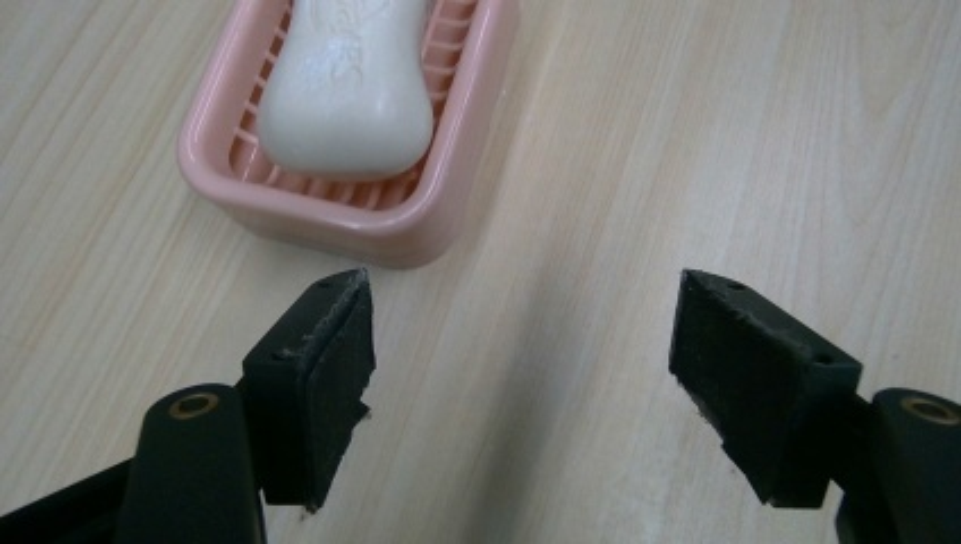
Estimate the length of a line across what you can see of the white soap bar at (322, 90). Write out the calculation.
Real span: about 4.5 cm
Edges: (264, 90), (427, 90)
Span in the image = 427 - 264 = 163 px
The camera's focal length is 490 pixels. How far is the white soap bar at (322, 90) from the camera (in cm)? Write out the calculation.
Distance = focal length * real span / span in the image = 490 * 4.5 / 163 = 13.5 cm
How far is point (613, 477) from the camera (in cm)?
15.0
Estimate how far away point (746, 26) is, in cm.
18.3
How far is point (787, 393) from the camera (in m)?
0.071
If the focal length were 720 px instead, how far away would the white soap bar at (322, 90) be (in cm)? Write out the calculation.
Distance = focal length * real span / span in the image = 720 * 4.5 / 163 = 19.9 cm
